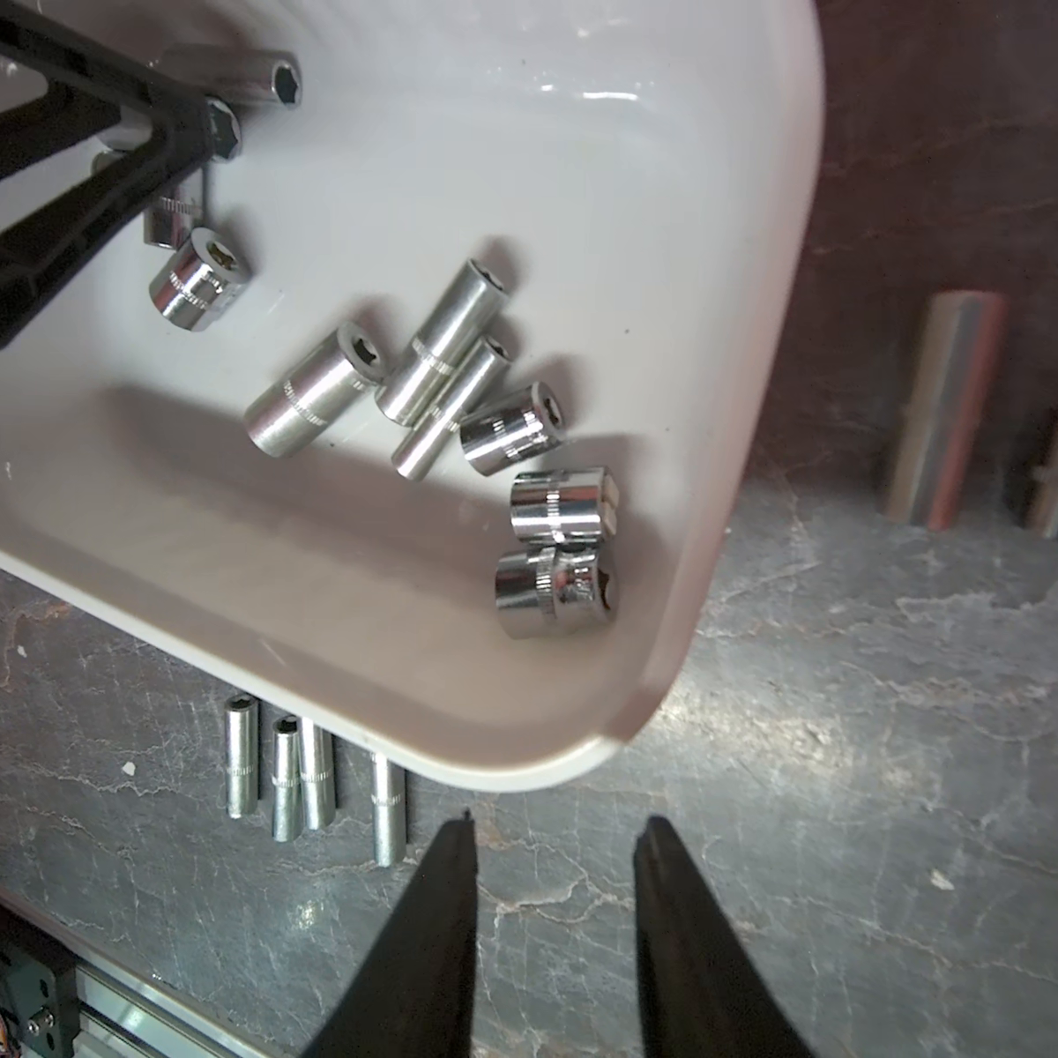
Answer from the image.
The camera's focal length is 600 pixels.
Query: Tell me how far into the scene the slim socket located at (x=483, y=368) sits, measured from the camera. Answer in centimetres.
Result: 17.2 cm
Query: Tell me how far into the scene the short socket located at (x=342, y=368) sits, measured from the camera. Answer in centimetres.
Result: 18.4 cm
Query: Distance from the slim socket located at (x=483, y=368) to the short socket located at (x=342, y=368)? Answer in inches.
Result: 1.8 in
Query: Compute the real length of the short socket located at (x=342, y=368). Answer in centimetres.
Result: 5.3 cm
